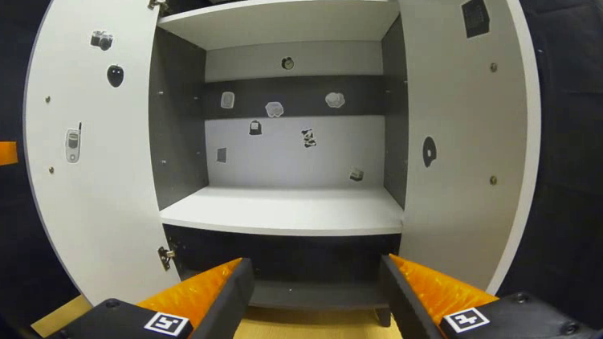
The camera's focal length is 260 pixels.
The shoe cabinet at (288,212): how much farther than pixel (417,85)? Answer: about 191 mm
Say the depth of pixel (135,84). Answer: about 366 mm
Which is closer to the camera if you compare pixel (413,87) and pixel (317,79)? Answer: pixel (413,87)
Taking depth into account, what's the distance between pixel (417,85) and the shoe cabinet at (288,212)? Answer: about 356 mm
